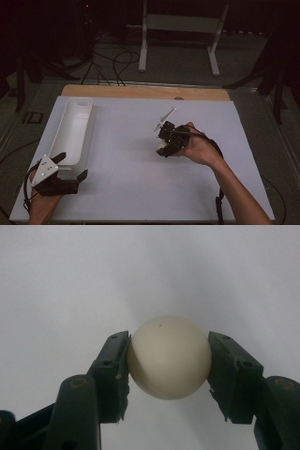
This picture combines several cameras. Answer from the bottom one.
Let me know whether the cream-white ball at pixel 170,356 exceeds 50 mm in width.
no
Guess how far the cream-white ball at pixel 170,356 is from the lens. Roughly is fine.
About 7 cm from the camera.
